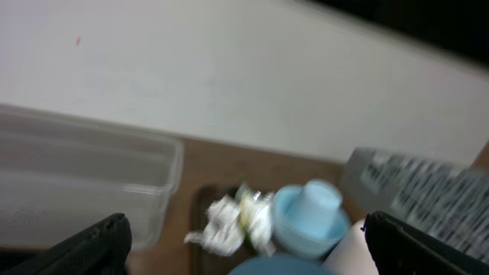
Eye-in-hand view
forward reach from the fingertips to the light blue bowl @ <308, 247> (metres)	0.172
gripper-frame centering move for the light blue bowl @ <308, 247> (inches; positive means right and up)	3.4, -8.5
